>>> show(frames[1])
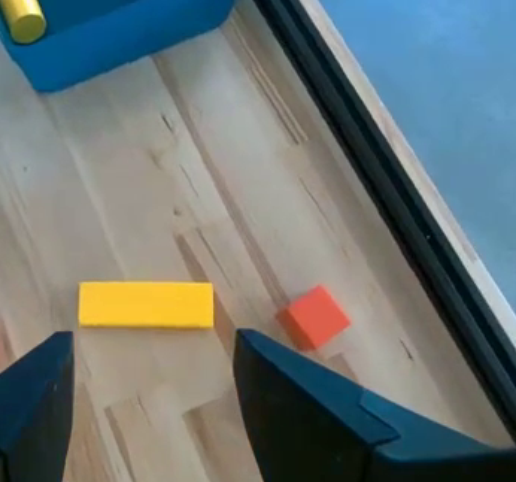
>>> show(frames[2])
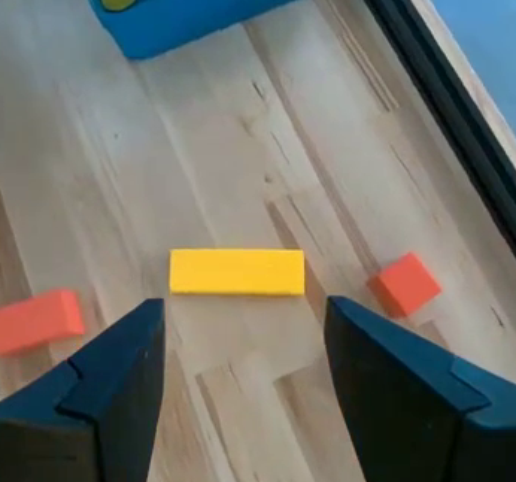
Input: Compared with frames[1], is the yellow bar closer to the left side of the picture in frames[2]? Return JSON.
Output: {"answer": "no"}
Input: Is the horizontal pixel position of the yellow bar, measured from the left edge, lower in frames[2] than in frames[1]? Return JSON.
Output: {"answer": "no"}
